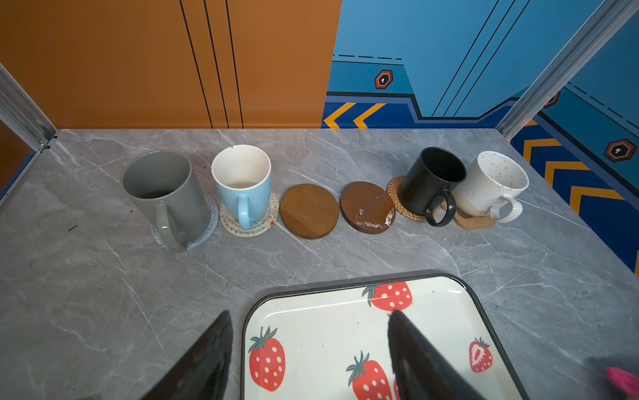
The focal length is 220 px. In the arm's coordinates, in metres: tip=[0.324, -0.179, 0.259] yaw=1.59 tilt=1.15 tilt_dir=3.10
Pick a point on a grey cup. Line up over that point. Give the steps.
Grey cup: pixel (160, 185)
Going straight down, the gripper lands at: (281, 369)
Error right in the image ≈ -0.194 m
Error up in the image ≈ 0.202 m
Image right, in the arm's axes = (cos(yaw), sin(yaw)) = (cos(1.59), sin(1.59)) = (-0.019, 1.000)
Image up, in the arm's axes = (-sin(yaw), cos(yaw)) = (-1.000, -0.019)
Move = error right · image right + error up · image up = -0.194 · (-0.019, 1.000) + 0.202 · (-1.000, -0.019) = (-0.198, -0.198) m
New position = tip + move = (0.324, -0.179) + (-0.198, -0.198) = (0.126, -0.377) m
Length of the move = √((-0.198)² + (-0.198)²) = 0.280 m
Lined up before moving (within 0.02 m)? 0.280 ≥ 0.02, so no
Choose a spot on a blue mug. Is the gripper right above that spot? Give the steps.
Blue mug: pixel (240, 167)
Going straight down, the gripper lands at: (281, 369)
Error right in the image ≈ -0.087 m
Error up in the image ≈ 0.243 m
Image right, in the arm's axes = (cos(yaw), sin(yaw)) = (cos(1.59), sin(1.59)) = (-0.019, 1.000)
Image up, in the arm's axes = (-sin(yaw), cos(yaw)) = (-1.000, -0.019)
Move = error right · image right + error up · image up = -0.087 · (-0.019, 1.000) + 0.243 · (-1.000, -0.019) = (-0.241, -0.092) m
New position = tip + move = (0.324, -0.179) + (-0.241, -0.092) = (0.083, -0.271) m
Length of the move = √((-0.241)² + (-0.092)²) = 0.258 m
Lined up (within 0.02 m)? 0.258 ≥ 0.02, so no
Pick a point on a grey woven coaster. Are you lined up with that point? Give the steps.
Grey woven coaster: pixel (196, 242)
Going straight down, the gripper lands at: (281, 369)
Error right in the image ≈ -0.146 m
Error up in the image ≈ 0.154 m
Image right, in the arm's axes = (cos(yaw), sin(yaw)) = (cos(1.59), sin(1.59)) = (-0.019, 1.000)
Image up, in the arm's axes = (-sin(yaw), cos(yaw)) = (-1.000, -0.019)
Move = error right · image right + error up · image up = -0.146 · (-0.019, 1.000) + 0.154 · (-1.000, -0.019) = (-0.151, -0.149) m
New position = tip + move = (0.324, -0.179) + (-0.151, -0.149) = (0.173, -0.328) m
Length of the move = √((-0.151)² + (-0.149)²) = 0.212 m
Lined up (within 0.02 m)? 0.212 ≥ 0.02, so no
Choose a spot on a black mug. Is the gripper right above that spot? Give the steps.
Black mug: pixel (438, 181)
Going straight down, the gripper lands at: (281, 369)
Error right in the image ≈ 0.237 m
Error up in the image ≈ 0.231 m
Image right, in the arm's axes = (cos(yaw), sin(yaw)) = (cos(1.59), sin(1.59)) = (-0.019, 1.000)
Image up, in the arm's axes = (-sin(yaw), cos(yaw)) = (-1.000, -0.019)
Move = error right · image right + error up · image up = 0.237 · (-0.019, 1.000) + 0.231 · (-1.000, -0.019) = (-0.236, 0.233) m
New position = tip + move = (0.324, -0.179) + (-0.236, 0.233) = (0.088, 0.054) m
Length of the move = √((-0.236)² + 0.233²) = 0.332 m
Lined up (within 0.02 m)? 0.332 ≥ 0.02, so no
